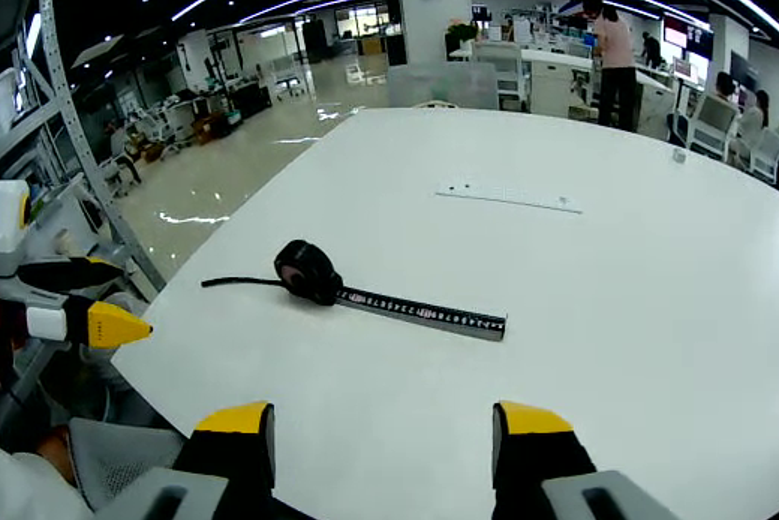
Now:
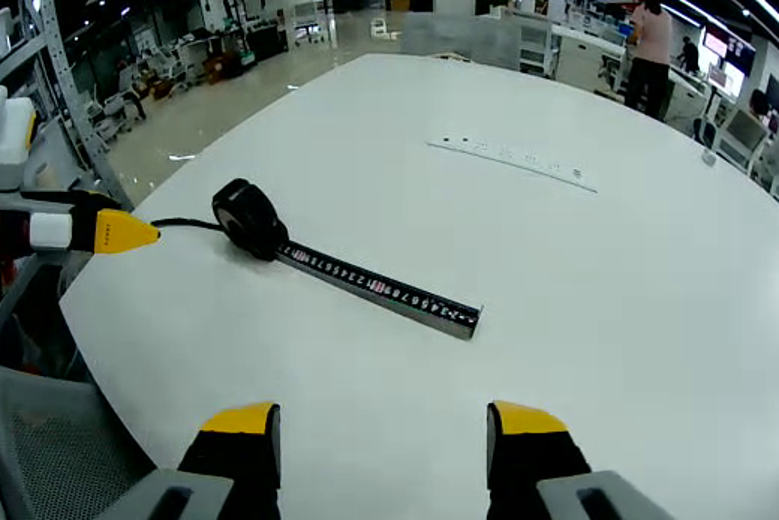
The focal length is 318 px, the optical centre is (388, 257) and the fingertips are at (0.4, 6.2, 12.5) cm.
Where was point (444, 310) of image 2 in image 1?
[479, 323]
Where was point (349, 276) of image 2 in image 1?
[402, 308]
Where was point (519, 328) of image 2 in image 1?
[536, 329]
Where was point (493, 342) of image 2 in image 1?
[521, 342]
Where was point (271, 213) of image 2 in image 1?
[329, 266]
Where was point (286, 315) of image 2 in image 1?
[348, 347]
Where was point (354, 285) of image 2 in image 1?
[406, 315]
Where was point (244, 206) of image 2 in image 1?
[309, 262]
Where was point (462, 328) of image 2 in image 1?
[494, 334]
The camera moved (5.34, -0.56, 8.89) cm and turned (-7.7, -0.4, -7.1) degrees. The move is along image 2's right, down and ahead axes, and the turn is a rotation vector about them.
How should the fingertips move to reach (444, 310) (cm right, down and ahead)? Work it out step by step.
Same point in image 1: (479, 323)
Lens distortion: too large to triangulate
Estimated depth ≈ 27.8 cm
Right of the camera ≈ 5.0 cm
Down from the camera ≈ 4.8 cm
From the fingertips = (right, down, depth) - fingertips = (5.0, 4.8, 27.8) - (0.4, 6.2, 12.5) = (4.6, -1.4, 15.3) cm
Between the fingers? no
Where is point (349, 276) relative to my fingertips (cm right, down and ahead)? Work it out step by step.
Same point in image 1: (402, 308)
Lens distortion: small
Corrected for the turn = (402, 308) rotated by (7.7, 0.4, 7.1) degrees = (400, 266)
Parallax in x = 400 - 349 = 51 px
Pixels from centre = 400 - 388 = 12 px
Depth = (focal length * move right - pixels from centre * move ahead) / parallax = (318 * 5.34 - 12 * 8.89) / 51 = (1698.12 - 106.68) / 51 = 1591.44 / 51 = 31.2 cm
Right of the camera = (x - centre x) * depth / focal length = (349 - 388) * 31.2 / 318 = -3.8 cm
Down from the camera = (y - centre y) * depth / focal length = (276 - 257) * 31.2 / 318 = 1.9 cm
From the fingertips = (right, down, depth) - fingertips = (-3.8, 1.9, 31.2) - (0.4, 6.2, 12.5) = (-4.2, -4.3, 18.7) cm
Between the fingers? no
